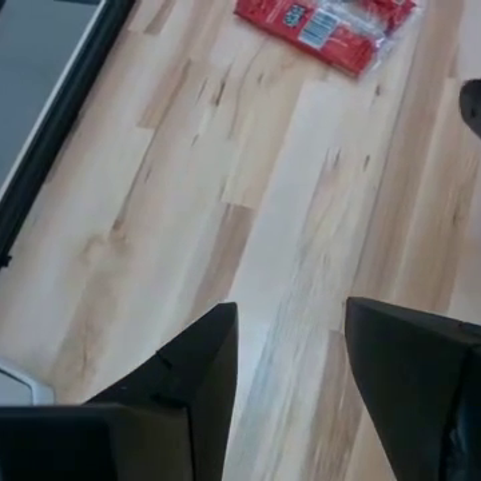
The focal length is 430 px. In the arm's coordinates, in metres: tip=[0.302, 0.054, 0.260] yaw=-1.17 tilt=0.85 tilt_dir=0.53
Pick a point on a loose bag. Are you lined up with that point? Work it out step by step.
Loose bag: at (324, 24)
Going straight down, the gripper lands at: (316, 427)
Error right in the picture ≈ 0.038 m
Error up in the picture ≈ 0.375 m
Picture right, in the arm's axes = (cos(yaw), sin(yaw)) = (cos(-1.17), sin(-1.17)) = (0.390, -0.921)
Picture up, in the arm's axes = (-sin(yaw), cos(yaw)) = (0.921, 0.390)
Move = error right × picture right + error up × picture up = 0.038 × (0.390, -0.921) + 0.375 × (0.921, 0.390) = (0.360, 0.111) m
New position = tip + move = (0.302, 0.054) + (0.360, 0.111) = (0.662, 0.165) m
Length of the move = √(0.360² + 0.111²) = 0.377 m
Lined up (within 0.02 m)? 0.377 ≥ 0.02, so no
